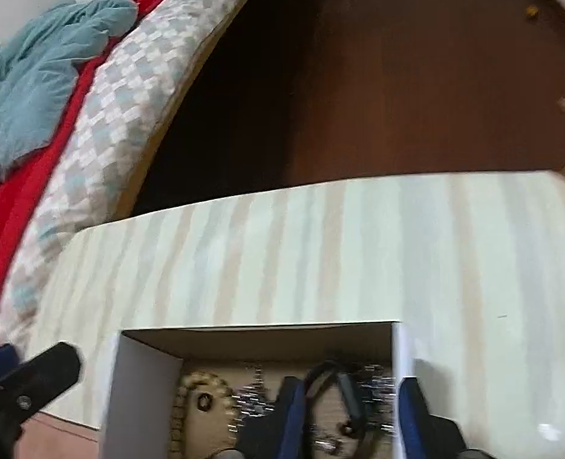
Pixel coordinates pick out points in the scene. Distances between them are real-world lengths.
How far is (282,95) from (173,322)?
1.060m

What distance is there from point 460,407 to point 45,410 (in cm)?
40.4

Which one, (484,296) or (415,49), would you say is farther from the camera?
(415,49)

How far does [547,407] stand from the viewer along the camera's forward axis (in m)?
0.156

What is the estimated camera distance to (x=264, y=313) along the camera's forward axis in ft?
0.876

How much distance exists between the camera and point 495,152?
79.5 centimetres

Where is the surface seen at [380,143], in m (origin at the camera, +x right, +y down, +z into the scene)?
(0.246, -0.229, 0.935)

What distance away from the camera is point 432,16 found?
48.42 inches

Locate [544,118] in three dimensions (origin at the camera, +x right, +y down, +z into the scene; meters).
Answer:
(0.676, -0.336, 0.796)

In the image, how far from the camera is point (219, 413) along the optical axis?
237 millimetres

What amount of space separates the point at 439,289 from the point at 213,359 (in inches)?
6.49

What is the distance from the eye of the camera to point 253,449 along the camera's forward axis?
0.076 metres

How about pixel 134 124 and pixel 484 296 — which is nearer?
pixel 484 296

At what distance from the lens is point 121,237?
1.273 ft

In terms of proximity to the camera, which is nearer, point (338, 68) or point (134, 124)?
point (134, 124)

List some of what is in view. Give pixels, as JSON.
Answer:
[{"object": "black bracelet", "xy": [334, 426]}, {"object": "wooden bead bracelet", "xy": [178, 426]}, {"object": "small ring", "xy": [202, 401]}, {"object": "silver chain", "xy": [248, 403]}]

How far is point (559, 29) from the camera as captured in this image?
3.206ft

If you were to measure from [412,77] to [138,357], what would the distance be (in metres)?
1.101
